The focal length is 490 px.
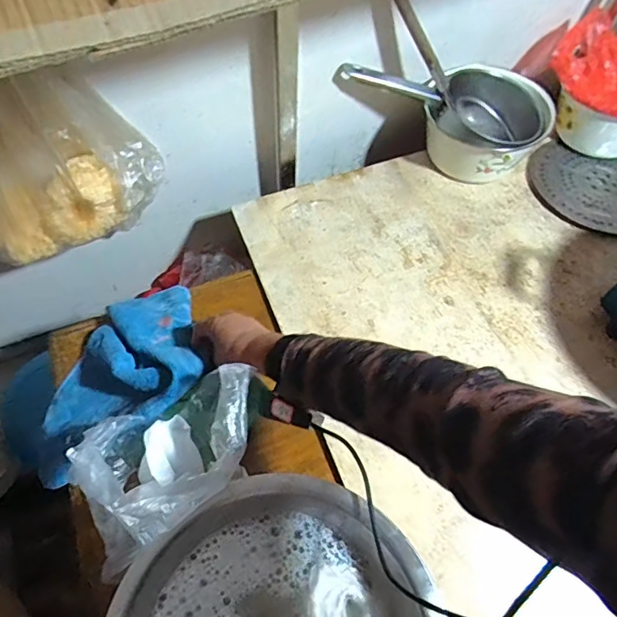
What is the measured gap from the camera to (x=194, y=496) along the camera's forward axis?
0.489m

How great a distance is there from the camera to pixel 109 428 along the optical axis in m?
0.562

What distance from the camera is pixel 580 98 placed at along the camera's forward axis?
32.26 inches

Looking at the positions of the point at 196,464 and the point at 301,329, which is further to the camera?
the point at 301,329

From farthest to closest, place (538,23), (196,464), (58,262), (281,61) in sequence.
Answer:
(58,262) → (538,23) → (281,61) → (196,464)

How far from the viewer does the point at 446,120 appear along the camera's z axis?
808 mm

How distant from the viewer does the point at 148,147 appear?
0.757 meters

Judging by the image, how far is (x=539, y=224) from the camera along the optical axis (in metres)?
0.831

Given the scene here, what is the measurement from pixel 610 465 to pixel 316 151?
0.789 meters

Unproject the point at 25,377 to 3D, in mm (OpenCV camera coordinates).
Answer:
(-610, 148, 1051)

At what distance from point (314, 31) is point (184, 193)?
37.5cm

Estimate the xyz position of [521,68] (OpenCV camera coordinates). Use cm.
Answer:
(41.9, -47.2, 95.8)

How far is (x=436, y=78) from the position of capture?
0.777 m

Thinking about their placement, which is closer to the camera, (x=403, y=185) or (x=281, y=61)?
(x=281, y=61)

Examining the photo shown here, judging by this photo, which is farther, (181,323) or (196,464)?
(181,323)

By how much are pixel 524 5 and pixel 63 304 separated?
108.1cm

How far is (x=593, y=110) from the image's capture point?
817 mm

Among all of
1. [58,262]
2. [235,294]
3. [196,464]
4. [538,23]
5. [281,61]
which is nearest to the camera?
[196,464]

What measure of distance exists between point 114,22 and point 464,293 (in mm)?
610

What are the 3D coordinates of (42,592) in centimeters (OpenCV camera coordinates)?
(-56.0, 59.8, 102.5)

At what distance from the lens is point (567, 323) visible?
738 mm

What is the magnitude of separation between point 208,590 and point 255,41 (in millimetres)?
696

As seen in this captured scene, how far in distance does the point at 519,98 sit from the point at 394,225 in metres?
0.322
